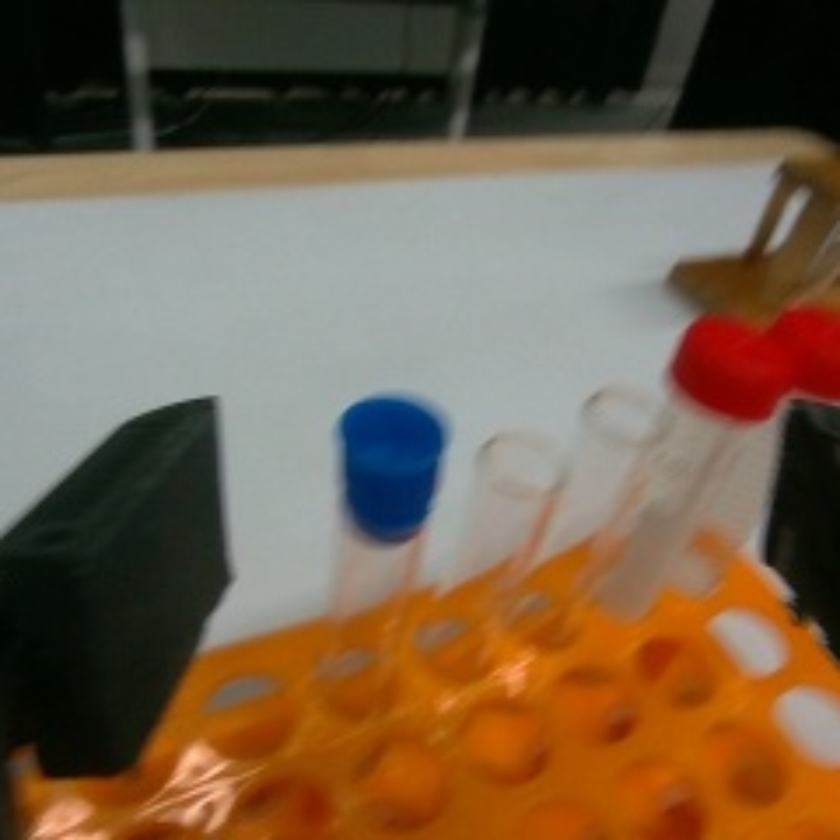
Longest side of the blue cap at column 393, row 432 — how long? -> 2.2 centimeters
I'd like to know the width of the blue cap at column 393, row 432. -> 1.3 centimeters
